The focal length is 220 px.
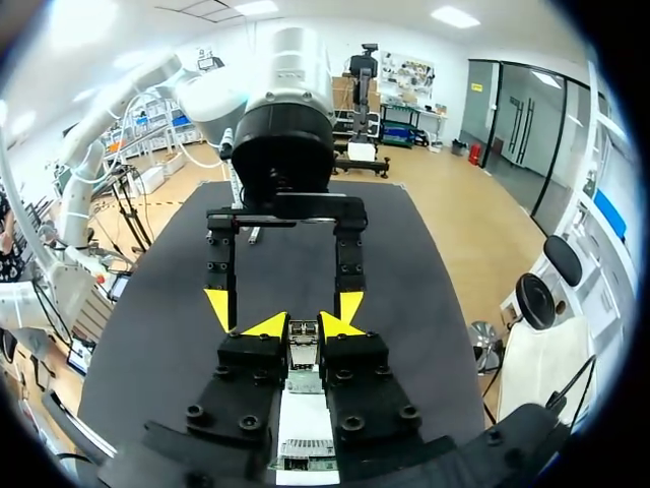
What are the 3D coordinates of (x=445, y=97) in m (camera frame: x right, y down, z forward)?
(2.492, -2.643, 2.796)

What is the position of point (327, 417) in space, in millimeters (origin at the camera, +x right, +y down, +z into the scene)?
(18, 215, 190)

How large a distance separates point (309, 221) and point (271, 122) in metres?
0.086

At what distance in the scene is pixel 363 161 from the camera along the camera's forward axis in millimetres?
2139

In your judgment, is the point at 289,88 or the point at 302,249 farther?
the point at 302,249

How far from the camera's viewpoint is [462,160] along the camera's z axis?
308.3 centimetres

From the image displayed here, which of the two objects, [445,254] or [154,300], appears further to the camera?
[445,254]

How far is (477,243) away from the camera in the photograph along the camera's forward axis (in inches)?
59.01

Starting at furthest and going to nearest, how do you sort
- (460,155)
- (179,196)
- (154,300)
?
(460,155) > (179,196) > (154,300)

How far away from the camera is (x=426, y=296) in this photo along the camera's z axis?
32.9 cm

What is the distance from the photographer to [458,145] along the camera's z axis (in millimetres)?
3094

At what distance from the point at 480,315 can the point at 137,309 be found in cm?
165.3

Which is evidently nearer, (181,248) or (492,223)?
(181,248)

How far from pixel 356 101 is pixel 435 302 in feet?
6.957

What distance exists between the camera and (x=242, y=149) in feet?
0.373

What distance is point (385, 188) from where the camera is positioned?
0.609 metres

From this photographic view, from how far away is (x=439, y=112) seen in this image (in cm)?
295.8

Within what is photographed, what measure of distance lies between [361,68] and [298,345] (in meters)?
2.216

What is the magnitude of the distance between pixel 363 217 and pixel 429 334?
0.243 metres

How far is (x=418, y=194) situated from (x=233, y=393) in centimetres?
237.7

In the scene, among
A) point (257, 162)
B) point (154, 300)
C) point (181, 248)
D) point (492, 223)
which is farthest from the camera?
point (492, 223)

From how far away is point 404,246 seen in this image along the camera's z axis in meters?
0.424

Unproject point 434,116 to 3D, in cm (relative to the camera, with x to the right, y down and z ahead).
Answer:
(218.3, -218.1, 294.3)
